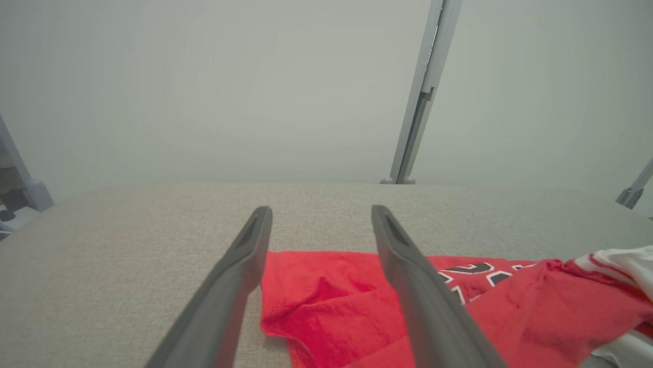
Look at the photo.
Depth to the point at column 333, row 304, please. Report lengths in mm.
Roughly 195 millimeters.
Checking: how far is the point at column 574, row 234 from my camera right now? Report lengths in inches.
It's about 13.7 inches away.
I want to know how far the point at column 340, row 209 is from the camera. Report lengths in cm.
Close to 35.8 centimeters.
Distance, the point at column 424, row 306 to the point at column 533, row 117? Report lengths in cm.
About 92.4 centimeters apart.
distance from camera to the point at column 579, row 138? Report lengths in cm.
Around 78.1 centimeters.
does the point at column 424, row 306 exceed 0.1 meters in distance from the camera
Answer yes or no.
No.
